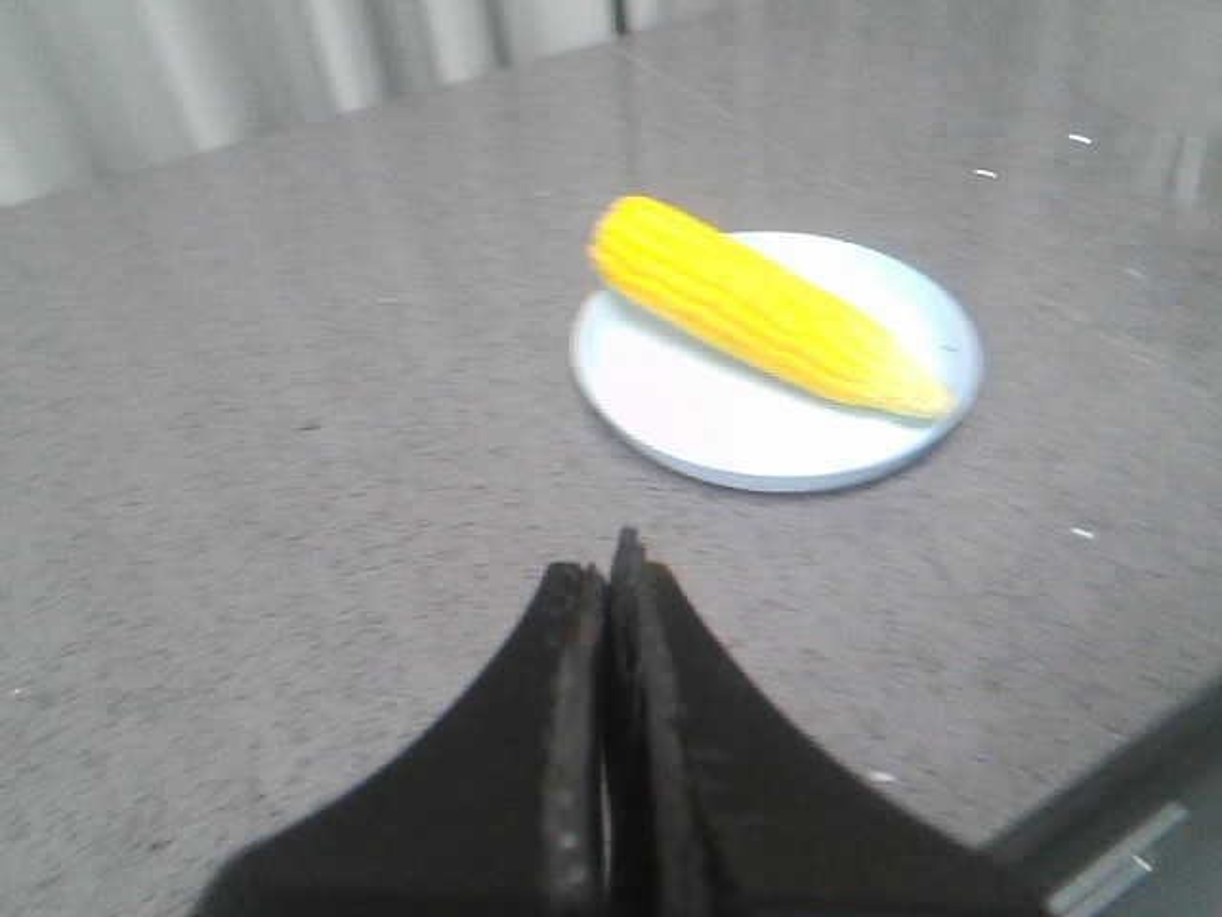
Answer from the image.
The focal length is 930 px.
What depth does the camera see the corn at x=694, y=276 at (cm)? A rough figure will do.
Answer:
about 43cm
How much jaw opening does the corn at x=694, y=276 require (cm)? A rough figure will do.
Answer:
about 4cm
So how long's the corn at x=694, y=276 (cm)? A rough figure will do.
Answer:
about 18cm
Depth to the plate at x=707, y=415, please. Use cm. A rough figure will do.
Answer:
about 43cm
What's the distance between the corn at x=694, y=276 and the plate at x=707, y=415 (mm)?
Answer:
about 65mm
